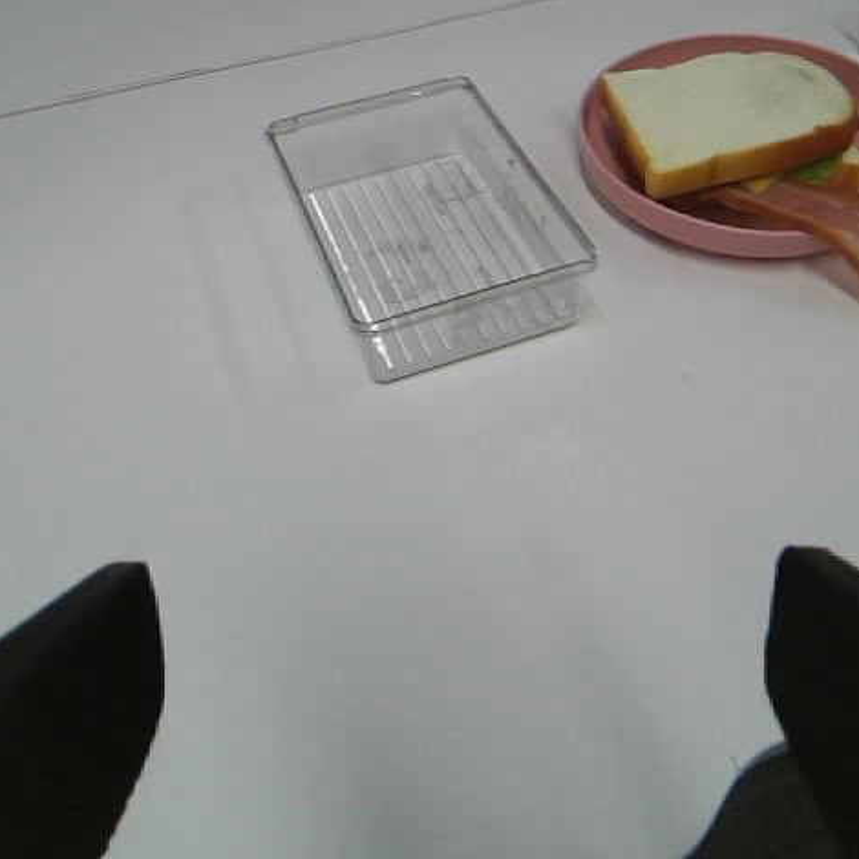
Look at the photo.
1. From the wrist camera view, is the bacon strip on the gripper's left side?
nope
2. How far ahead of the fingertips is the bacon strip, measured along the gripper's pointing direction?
~0.383 m
